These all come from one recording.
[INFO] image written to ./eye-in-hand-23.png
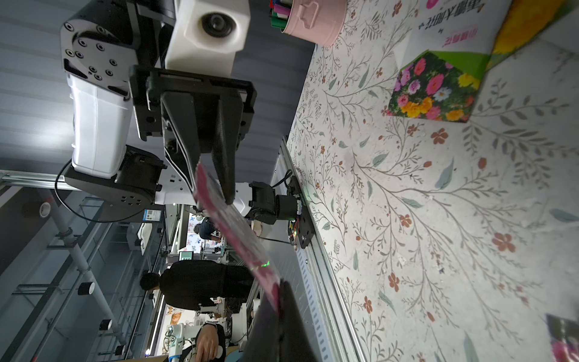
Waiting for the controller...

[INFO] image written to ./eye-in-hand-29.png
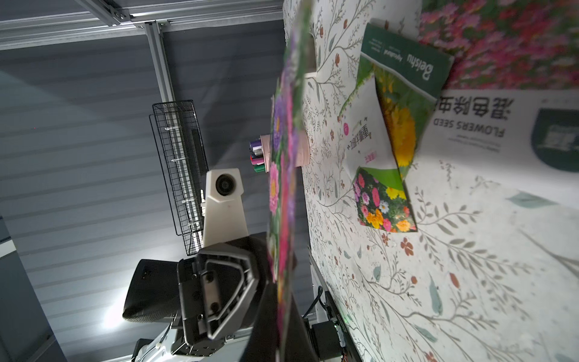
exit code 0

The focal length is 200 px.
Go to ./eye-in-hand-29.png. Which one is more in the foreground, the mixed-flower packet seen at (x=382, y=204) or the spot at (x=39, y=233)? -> The mixed-flower packet seen at (x=382, y=204)
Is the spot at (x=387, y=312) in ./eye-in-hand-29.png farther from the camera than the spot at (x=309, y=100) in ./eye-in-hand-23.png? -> No
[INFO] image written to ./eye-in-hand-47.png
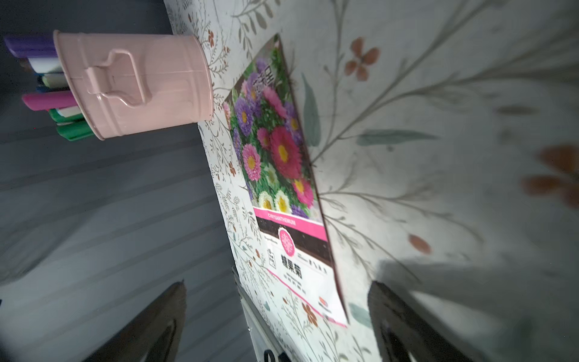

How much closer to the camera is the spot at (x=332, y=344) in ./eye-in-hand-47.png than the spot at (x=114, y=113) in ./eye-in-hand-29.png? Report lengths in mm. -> 444 millimeters
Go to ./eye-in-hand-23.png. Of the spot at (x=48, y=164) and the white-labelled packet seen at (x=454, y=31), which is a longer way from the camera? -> The spot at (x=48, y=164)
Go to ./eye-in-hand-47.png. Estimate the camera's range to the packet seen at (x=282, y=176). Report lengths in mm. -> 146 millimeters
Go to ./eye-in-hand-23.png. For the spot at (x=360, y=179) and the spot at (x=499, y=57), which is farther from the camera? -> The spot at (x=360, y=179)
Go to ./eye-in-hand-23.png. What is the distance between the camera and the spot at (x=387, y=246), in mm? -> 267 millimeters
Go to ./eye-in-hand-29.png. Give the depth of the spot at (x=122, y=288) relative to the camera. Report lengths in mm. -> 686 millimeters
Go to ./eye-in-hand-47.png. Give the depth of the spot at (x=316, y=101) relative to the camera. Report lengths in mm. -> 99 millimeters
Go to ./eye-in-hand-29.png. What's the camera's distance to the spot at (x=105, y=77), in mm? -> 580 millimeters
